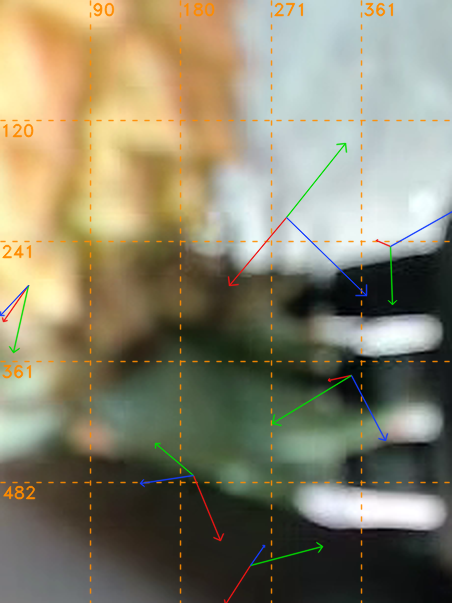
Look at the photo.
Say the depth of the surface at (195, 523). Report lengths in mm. 58
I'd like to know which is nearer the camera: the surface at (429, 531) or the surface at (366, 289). surface at (429, 531)
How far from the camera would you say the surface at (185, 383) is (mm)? 142
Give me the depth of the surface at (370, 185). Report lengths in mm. 652
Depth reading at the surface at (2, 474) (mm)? 86
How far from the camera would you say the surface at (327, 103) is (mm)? 636
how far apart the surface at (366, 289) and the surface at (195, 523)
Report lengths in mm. 107
